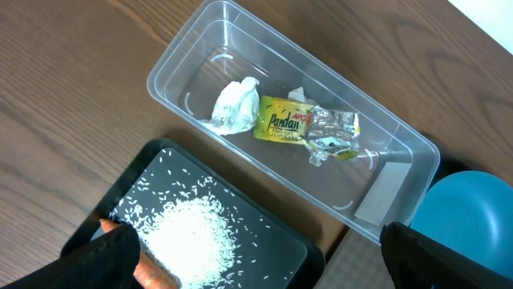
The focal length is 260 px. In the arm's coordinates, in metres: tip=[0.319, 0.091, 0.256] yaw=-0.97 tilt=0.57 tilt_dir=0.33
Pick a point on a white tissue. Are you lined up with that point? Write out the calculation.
White tissue: at (236, 107)
Spot straight below the gripper: (224, 186)
Offset right in the picture ≈ 0.010 m
Offset up in the picture ≈ 0.100 m
Picture right, in the arm's axes = (cos(yaw), sin(yaw)) = (cos(-0.97), sin(-0.97)) = (0.565, -0.825)
Picture up, in the arm's axes = (-sin(yaw), cos(yaw)) = (0.825, 0.565)
Move = offset right × picture right + offset up × picture up = 0.010 × (0.565, -0.825) + 0.100 × (0.825, 0.565) = (0.088, 0.048) m
Target = tip + move = (0.319, 0.091) + (0.088, 0.048) = (0.407, 0.139) m
Distance to move = √(0.088² + 0.048²) = 0.100 m
Lined up (within 0.02 m)? 0.100 ≥ 0.02, so no
